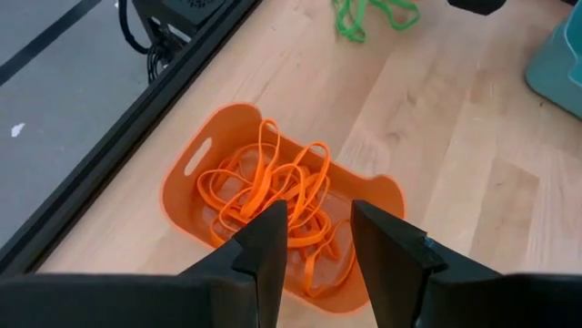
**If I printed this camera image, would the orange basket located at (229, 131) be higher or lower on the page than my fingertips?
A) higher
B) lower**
A

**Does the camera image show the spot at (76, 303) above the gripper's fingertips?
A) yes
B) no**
B

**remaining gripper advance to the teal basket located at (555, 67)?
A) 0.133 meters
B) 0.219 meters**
B

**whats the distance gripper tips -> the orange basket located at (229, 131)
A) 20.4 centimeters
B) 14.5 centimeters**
B

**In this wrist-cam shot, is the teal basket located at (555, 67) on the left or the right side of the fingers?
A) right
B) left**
A

